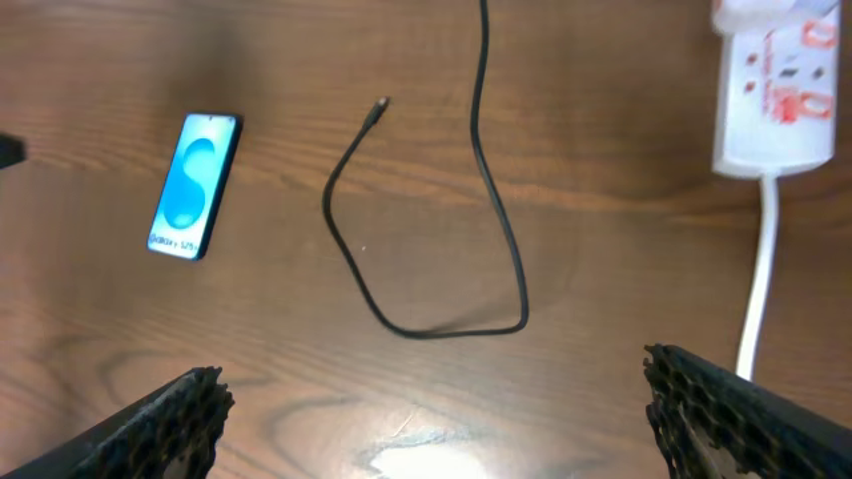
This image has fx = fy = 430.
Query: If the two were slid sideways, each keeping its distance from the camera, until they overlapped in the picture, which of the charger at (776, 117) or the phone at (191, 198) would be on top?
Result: The charger.
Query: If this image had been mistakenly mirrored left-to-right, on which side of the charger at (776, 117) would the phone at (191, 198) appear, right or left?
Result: Right.
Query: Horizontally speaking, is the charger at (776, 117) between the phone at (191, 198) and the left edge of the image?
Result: No.
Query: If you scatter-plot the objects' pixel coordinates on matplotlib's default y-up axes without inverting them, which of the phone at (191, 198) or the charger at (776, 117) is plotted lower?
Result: The charger.
